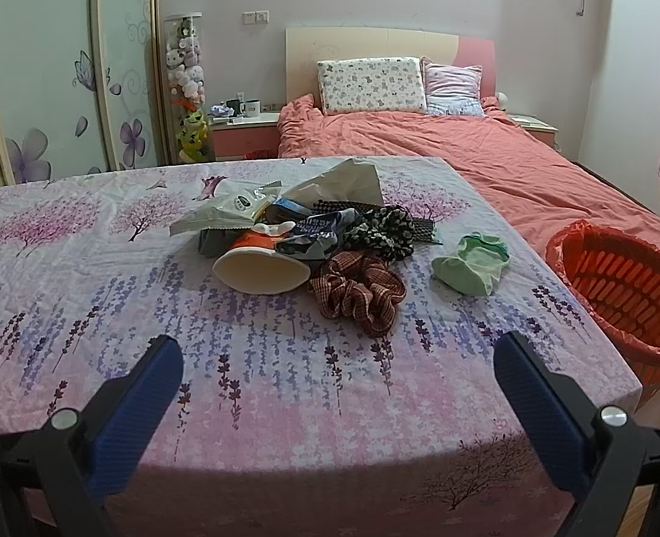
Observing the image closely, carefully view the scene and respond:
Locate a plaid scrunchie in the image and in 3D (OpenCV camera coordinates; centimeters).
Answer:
(358, 293), at (2.3, 2.1, 31.0)

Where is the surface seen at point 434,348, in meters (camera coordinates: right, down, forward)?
(0.086, 0.067, 0.299)

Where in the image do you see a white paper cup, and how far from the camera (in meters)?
(260, 270), 0.345 meters

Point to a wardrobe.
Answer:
[48, 20]

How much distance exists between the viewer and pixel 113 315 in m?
0.320

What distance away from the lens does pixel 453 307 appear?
1.119 feet

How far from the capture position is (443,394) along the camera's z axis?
0.853 ft

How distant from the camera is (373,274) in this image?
33.9 cm

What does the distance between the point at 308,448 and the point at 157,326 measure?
0.176 meters

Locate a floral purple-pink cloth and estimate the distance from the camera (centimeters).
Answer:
(36, 302), 32.1 centimeters

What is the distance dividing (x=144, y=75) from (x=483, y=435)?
95.53 inches

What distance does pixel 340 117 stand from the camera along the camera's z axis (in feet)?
6.561

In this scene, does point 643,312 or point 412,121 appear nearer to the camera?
point 643,312

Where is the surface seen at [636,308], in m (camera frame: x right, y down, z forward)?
(0.504, 0.079, 0.469)

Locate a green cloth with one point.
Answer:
(473,264)

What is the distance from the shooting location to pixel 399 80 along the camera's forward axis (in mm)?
2103

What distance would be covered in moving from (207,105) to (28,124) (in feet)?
4.921

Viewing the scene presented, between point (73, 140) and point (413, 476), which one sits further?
point (73, 140)

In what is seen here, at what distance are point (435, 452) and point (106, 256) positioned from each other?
0.408 m

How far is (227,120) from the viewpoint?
207.3 centimetres

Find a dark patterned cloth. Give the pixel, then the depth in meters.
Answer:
(383,229), 0.381 meters

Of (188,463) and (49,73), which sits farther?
(49,73)

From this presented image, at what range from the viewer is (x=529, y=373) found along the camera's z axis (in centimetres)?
8.8
